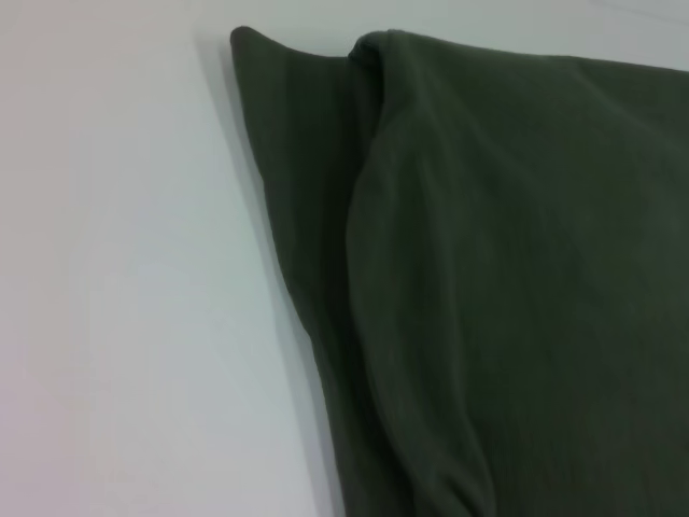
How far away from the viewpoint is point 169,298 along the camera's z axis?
0.20 meters

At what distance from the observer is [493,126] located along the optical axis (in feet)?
0.96

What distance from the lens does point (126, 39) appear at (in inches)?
9.74

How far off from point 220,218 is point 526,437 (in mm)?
127

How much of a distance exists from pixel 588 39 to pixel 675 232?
0.13 metres

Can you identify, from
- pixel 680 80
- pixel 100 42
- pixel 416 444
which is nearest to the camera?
pixel 416 444

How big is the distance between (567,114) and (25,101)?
0.773ft

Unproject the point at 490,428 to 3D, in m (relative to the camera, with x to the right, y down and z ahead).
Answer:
(0.051, 0.055, 0.218)

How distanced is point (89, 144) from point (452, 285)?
0.13m

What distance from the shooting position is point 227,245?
0.22 m

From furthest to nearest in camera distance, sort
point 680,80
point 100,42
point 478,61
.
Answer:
point 680,80 > point 478,61 > point 100,42

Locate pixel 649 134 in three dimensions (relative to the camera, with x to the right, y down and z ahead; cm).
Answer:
(15.8, -6.5, 33.6)

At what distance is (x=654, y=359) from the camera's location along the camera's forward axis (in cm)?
25.8

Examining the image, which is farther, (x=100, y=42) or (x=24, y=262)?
(x=100, y=42)

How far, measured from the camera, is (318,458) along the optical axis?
0.20 metres

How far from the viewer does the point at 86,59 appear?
23.6 cm

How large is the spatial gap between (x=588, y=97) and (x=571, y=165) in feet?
0.17

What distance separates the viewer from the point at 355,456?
0.20 meters

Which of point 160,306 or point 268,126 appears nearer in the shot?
point 160,306

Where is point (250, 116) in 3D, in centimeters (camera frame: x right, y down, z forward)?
(-3.2, -5.5, 24.5)

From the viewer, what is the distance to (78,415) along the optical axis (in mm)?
176

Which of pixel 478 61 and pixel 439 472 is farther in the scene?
pixel 478 61

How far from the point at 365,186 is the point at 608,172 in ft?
0.43
